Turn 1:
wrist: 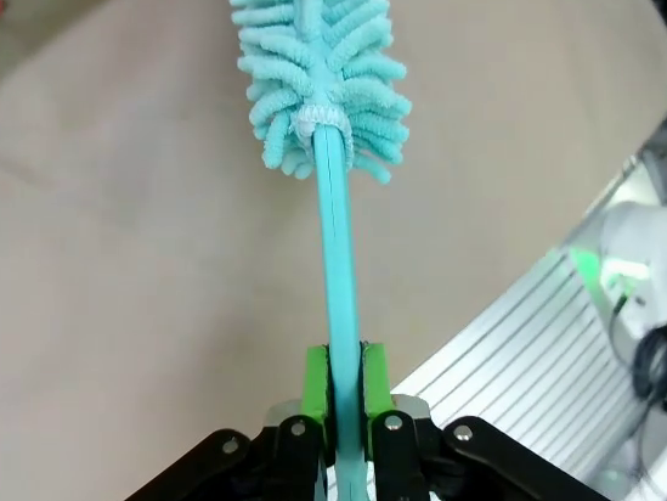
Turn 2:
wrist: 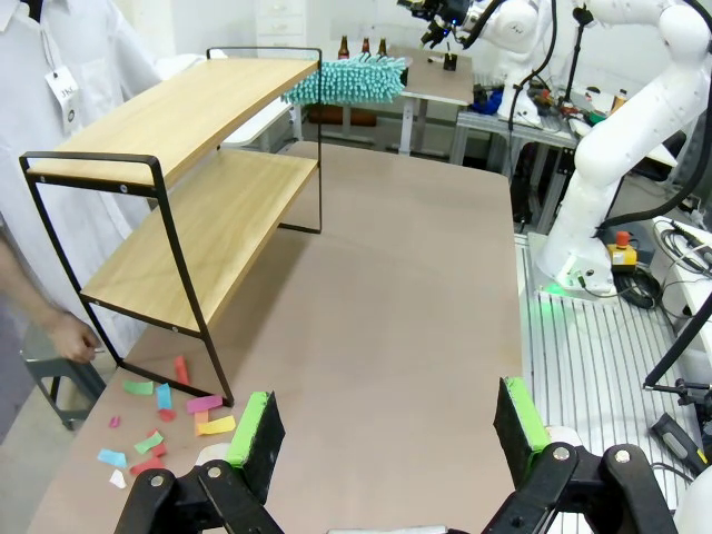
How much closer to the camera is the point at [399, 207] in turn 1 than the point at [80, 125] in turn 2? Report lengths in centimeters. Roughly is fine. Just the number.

15

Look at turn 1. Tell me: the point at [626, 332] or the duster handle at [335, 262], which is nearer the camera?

duster handle at [335, 262]

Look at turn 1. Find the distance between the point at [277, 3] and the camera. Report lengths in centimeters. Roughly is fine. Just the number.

14

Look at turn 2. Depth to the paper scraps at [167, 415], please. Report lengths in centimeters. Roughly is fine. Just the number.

49

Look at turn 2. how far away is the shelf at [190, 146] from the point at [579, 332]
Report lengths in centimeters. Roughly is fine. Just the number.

85

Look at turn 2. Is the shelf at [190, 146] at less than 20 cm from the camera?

no

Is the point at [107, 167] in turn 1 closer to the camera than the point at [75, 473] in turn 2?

yes

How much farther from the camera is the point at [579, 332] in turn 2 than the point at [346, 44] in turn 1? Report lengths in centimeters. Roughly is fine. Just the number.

68

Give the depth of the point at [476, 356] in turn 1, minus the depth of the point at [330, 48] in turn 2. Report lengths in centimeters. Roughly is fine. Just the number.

-164

